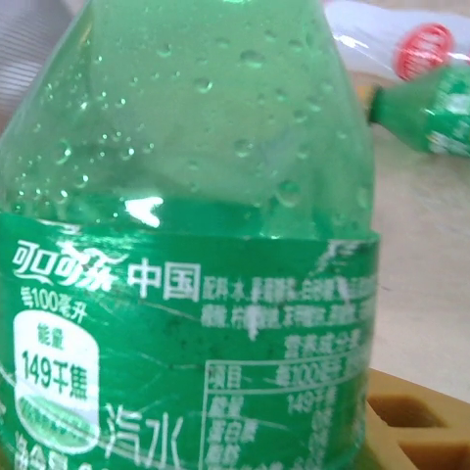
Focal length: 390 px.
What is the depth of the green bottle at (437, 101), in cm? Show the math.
Actual size ≈ 5.8 cm
Edges: (437, 69), (437, 153)
Apparent size = 153 − 69 = 84 px
Depth = focal length × actual size ÷ apparent size = 390 × 5.8 ÷ 84 = 26.9 cm
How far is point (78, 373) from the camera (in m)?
0.046
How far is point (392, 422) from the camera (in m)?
0.066
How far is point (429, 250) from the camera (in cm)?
26.8
